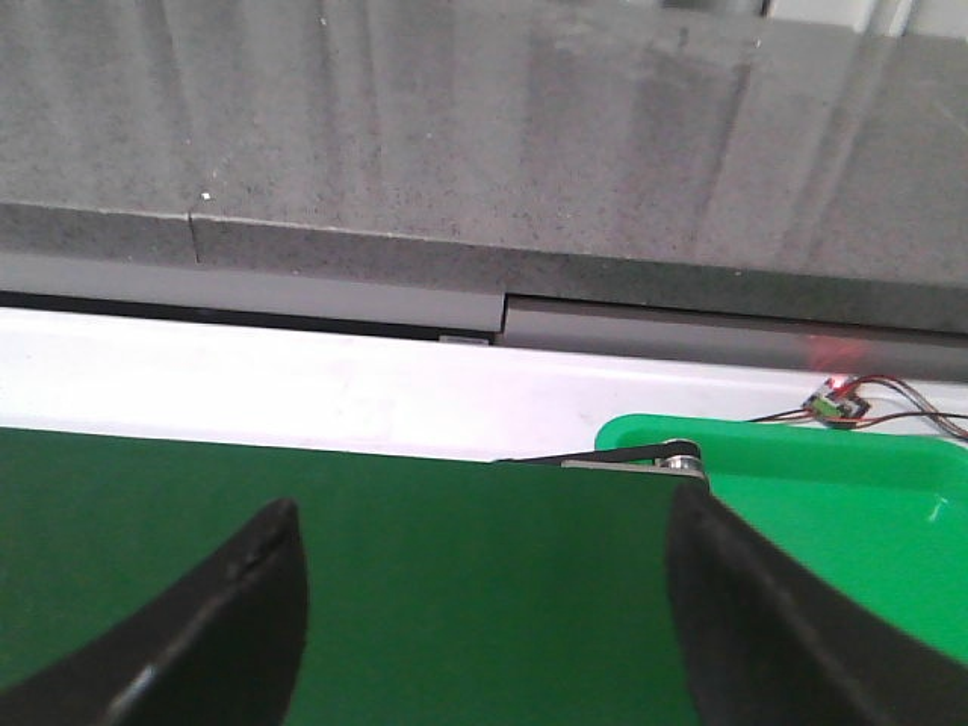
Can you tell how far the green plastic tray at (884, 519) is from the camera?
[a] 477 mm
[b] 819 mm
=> a
